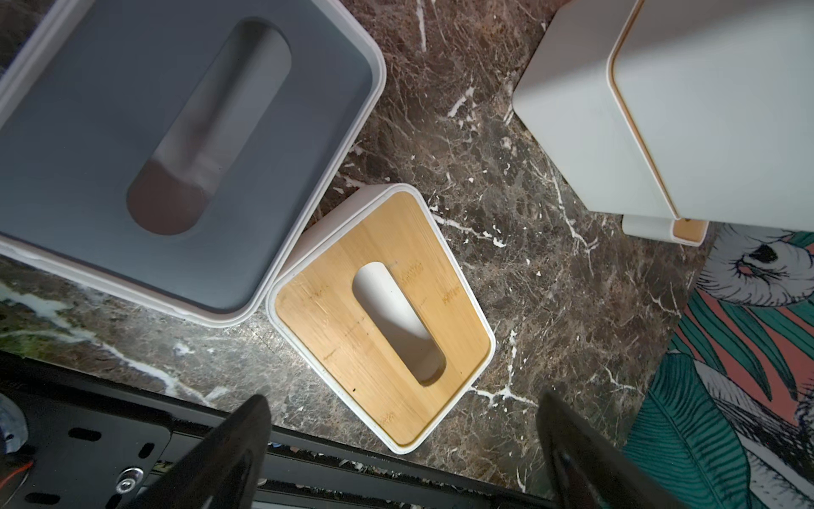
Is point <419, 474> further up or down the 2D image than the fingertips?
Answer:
down
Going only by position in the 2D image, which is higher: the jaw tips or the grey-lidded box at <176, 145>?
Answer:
the grey-lidded box at <176, 145>
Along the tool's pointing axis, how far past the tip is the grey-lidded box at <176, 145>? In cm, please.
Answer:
8.7
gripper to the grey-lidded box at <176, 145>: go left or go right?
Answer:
left
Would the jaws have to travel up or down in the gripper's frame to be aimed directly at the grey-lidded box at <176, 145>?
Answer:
up
